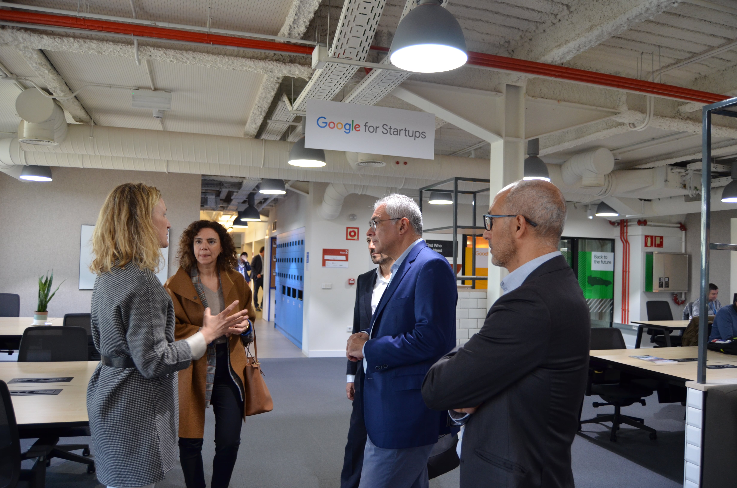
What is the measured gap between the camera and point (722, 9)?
3.58m

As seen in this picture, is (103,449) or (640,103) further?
(640,103)

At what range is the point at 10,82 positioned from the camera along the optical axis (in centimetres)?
520

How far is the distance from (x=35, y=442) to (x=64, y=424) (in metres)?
0.71

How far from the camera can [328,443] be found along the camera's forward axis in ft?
13.9

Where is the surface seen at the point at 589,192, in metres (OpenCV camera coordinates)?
(3.52, -0.82, 7.98)

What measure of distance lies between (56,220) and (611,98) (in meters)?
7.94

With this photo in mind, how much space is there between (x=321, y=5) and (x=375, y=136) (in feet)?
3.44

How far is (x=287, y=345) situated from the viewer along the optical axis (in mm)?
9656

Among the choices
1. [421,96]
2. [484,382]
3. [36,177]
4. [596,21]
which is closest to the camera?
[484,382]

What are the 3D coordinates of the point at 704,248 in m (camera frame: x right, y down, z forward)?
(1.64, 0.02, 2.44)

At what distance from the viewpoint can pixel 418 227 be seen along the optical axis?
85.1 inches

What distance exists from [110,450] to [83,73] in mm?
4491

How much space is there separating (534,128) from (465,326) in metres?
2.07

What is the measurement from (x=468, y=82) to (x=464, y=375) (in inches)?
144

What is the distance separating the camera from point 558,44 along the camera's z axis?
12.3 feet

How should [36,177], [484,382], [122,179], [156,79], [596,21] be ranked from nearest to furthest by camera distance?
[484,382] → [596,21] → [156,79] → [36,177] → [122,179]

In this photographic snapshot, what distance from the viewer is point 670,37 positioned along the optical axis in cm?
410

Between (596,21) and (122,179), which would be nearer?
(596,21)

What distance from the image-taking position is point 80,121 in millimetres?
6391

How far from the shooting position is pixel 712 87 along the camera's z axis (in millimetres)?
4867

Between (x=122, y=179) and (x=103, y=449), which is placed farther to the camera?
(x=122, y=179)

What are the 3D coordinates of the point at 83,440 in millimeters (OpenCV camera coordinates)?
(-2414, 1666, 4234)
